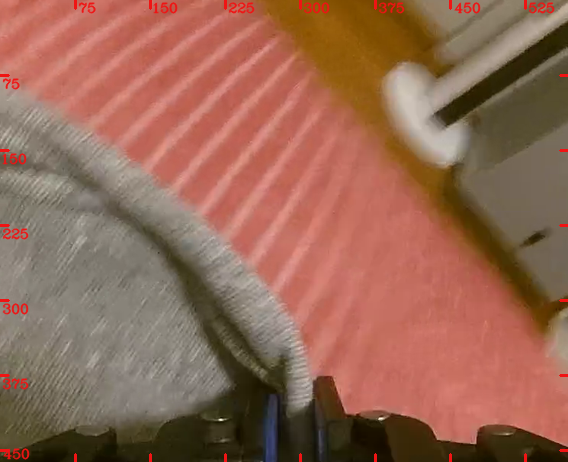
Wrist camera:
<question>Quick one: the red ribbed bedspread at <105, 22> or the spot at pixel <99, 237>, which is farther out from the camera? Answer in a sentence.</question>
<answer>Of the two, the spot at pixel <99, 237> and the red ribbed bedspread at <105, 22>, the farther is the red ribbed bedspread at <105, 22>.</answer>
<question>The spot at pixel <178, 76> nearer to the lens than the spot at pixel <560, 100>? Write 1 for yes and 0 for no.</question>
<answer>1</answer>
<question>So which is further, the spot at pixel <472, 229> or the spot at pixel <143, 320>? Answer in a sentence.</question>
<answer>For the spot at pixel <472, 229> versus the spot at pixel <143, 320>, the deeper object is the spot at pixel <472, 229>.</answer>
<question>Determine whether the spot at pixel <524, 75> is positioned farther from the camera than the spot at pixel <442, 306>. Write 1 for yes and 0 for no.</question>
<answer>1</answer>
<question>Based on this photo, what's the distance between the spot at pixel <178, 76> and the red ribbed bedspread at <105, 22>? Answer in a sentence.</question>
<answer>From the spot at pixel <178, 76> to the red ribbed bedspread at <105, 22> it is 1.3 inches.</answer>
